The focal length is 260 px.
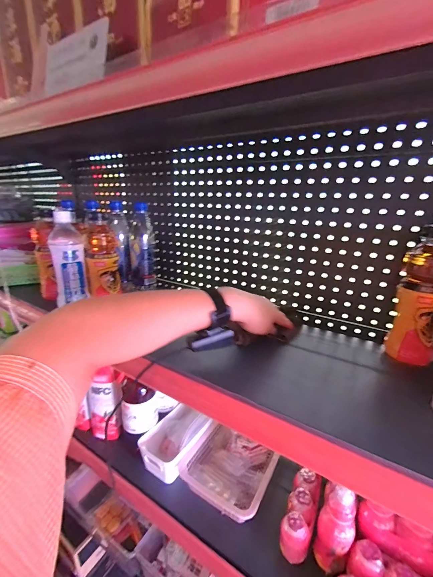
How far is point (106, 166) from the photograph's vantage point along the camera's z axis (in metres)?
0.762

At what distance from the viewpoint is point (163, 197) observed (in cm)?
68.0

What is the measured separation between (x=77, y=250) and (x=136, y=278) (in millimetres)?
169

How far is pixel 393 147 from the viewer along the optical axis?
1.351 ft

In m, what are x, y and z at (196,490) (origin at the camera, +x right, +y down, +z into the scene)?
(-0.042, 0.421, 0.545)

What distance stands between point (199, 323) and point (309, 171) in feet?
1.167

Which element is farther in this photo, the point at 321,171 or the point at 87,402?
the point at 87,402

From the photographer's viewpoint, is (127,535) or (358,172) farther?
(127,535)

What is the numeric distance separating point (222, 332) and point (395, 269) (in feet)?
1.060

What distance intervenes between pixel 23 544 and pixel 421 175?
0.614 meters

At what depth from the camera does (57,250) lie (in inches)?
20.79

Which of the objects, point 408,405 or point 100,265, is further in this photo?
point 100,265

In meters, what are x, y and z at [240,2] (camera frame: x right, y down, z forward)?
(0.025, -0.296, 0.271)

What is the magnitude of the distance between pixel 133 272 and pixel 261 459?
1.820ft

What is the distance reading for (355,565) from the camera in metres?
0.420

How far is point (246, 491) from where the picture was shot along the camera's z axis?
558mm

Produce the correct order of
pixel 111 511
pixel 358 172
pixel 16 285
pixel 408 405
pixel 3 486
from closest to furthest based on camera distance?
pixel 3 486, pixel 408 405, pixel 358 172, pixel 16 285, pixel 111 511

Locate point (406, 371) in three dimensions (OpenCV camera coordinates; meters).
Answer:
(0.302, 0.132, 0.417)

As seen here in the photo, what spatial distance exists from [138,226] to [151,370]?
1.257ft

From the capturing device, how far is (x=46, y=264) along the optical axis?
622mm

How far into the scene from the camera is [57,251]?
528 mm

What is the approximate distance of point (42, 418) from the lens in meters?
0.199

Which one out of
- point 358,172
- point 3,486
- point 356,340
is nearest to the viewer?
point 3,486
